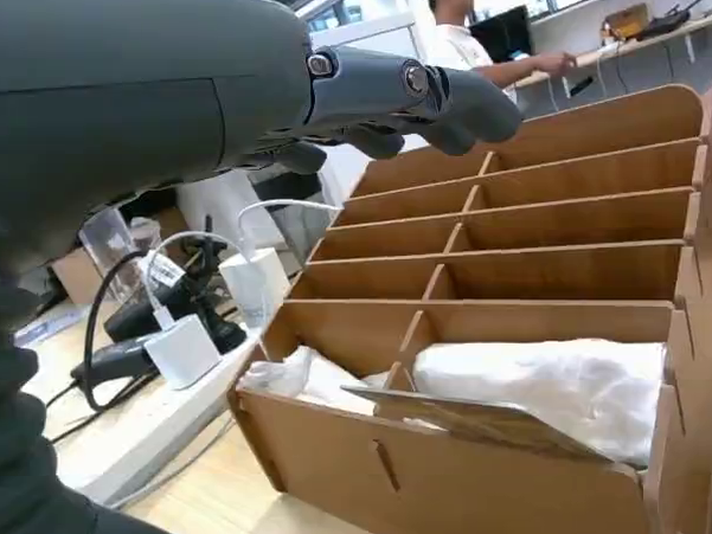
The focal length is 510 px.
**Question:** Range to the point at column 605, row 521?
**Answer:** 12.6 cm

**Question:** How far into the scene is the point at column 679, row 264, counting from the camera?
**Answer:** 15.2 cm

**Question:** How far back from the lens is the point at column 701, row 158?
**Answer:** 16.5 cm

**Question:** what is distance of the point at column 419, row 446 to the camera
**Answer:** 16.3 cm

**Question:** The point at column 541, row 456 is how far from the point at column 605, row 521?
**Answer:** 2.2 cm

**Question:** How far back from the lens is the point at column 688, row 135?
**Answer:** 18.7 cm

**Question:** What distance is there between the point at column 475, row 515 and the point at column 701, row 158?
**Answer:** 14.2 cm

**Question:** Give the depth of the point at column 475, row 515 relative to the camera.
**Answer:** 16.2 cm

